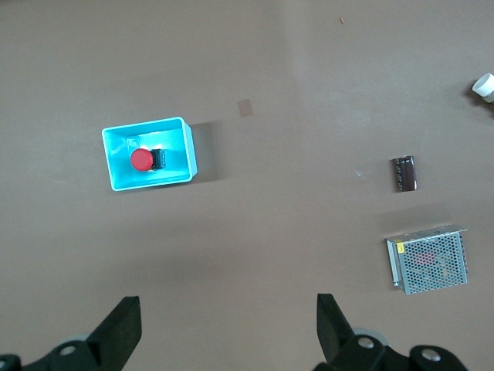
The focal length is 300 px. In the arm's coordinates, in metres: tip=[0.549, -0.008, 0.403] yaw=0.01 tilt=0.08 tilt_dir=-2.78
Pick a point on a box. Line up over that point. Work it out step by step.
Box: at (187, 147)
Where the gripper would land: (260, 196)
Gap right in the picture ≈ -0.119 m
Gap up in the picture ≈ 0.094 m
Picture right, in the arm's axes = (cos(yaw), sin(yaw)) = (cos(0.01), sin(0.01)) = (1.000, 0.010)
Picture up, in the arm's axes = (-sin(yaw), cos(yaw)) = (-0.010, 1.000)
Move = gap right · picture right + gap up · picture up = -0.119 · (1.000, 0.010) + 0.094 · (-0.010, 1.000) = (-0.120, 0.093) m
Goal = tip + move = (0.549, -0.008) + (-0.120, 0.093) = (0.429, 0.085) m
Length of the move = √((-0.120)² + 0.093²) = 0.152 m
Lined up already (within 0.02 m)? 0.152 ≥ 0.02, so no
